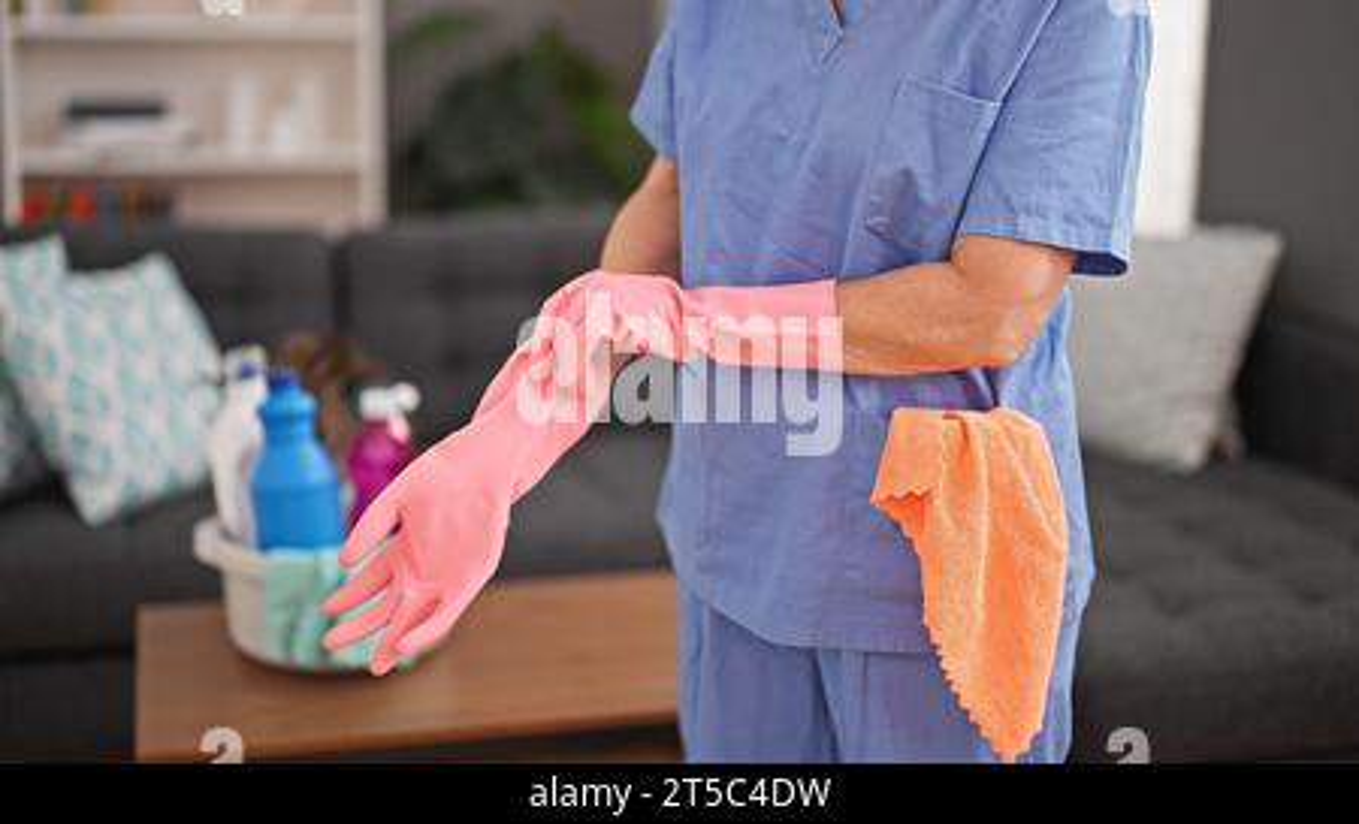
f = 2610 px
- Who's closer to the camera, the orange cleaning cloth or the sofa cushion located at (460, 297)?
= orange cleaning cloth
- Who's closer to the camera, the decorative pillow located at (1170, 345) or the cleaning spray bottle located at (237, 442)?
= cleaning spray bottle
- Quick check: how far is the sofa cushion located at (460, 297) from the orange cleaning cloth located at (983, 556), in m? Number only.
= 2.28
